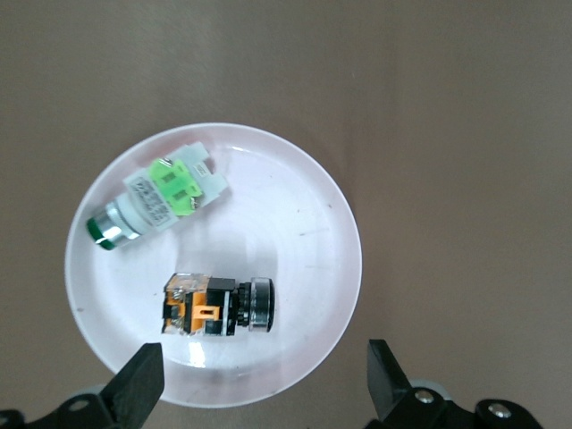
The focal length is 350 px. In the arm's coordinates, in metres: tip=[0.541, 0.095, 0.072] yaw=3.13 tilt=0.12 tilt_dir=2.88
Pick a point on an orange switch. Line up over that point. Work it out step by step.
Orange switch: at (214, 310)
Going straight down, the gripper lands at: (263, 310)
Offset right in the picture ≈ -0.029 m
Offset up in the picture ≈ 0.004 m
Picture right, in the arm's axes = (cos(yaw), sin(yaw)) = (cos(3.13), sin(3.13)) = (-1.000, 0.012)
Picture up, in the arm's axes = (-sin(yaw), cos(yaw)) = (-0.012, -1.000)
Move = offset right * picture right + offset up * picture up = -0.029 * (-1.000, 0.012) + 0.004 * (-0.012, -1.000) = (0.029, -0.004) m
Goal = tip + move = (0.541, 0.095) + (0.029, -0.004) = (0.570, 0.091) m
Distance to move = sqrt(0.029^2 + (-0.004)^2) = 0.029 m
Lined up before the move (within 0.02 m)? 0.029 >= 0.02, so no
